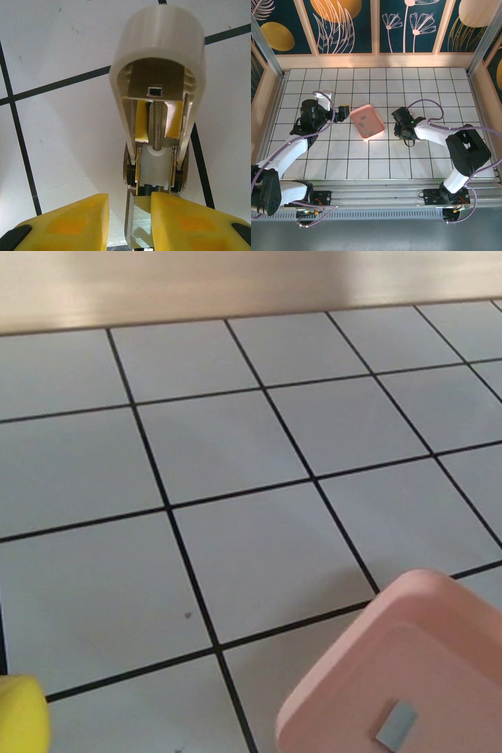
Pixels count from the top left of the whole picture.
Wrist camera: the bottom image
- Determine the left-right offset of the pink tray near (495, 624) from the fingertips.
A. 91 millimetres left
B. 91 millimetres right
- B
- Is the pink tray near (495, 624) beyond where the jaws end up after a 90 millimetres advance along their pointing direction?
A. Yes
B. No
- A
